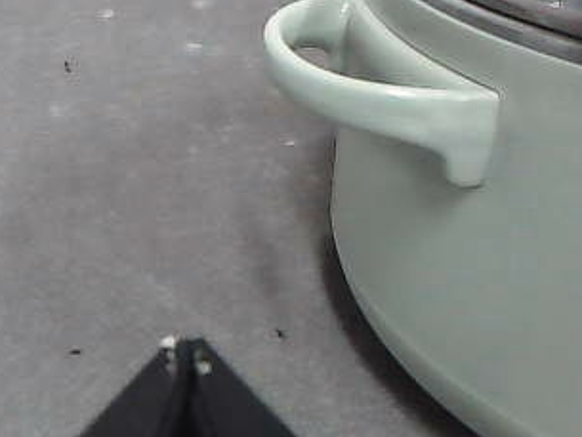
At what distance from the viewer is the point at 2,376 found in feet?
0.95

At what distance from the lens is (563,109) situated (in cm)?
18.7

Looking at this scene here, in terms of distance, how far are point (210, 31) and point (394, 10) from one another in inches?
12.80

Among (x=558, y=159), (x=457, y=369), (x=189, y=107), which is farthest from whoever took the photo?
(x=189, y=107)

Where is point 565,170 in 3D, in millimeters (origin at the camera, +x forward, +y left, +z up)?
(193, -58, 10)

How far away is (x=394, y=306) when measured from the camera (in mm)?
259

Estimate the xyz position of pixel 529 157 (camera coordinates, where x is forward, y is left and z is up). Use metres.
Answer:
(0.197, -0.052, 0.013)

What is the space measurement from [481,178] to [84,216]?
0.21m

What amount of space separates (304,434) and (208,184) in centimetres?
15.0

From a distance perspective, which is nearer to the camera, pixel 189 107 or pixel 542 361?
pixel 542 361

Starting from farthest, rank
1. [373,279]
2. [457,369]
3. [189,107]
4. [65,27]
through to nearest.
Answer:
[65,27]
[189,107]
[373,279]
[457,369]

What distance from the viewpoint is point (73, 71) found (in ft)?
1.61

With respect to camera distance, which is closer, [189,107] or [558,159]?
[558,159]

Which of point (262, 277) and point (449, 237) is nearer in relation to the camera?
point (449, 237)

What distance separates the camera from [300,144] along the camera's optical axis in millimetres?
423

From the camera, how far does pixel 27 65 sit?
49.6 cm

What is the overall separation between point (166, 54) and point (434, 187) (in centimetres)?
32.1

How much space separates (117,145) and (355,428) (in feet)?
0.67

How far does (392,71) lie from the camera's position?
0.731 feet

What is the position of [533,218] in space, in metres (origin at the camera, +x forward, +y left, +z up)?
(0.203, -0.054, 0.000)

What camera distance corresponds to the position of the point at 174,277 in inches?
13.30

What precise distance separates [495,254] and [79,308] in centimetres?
16.8

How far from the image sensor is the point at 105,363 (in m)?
0.30
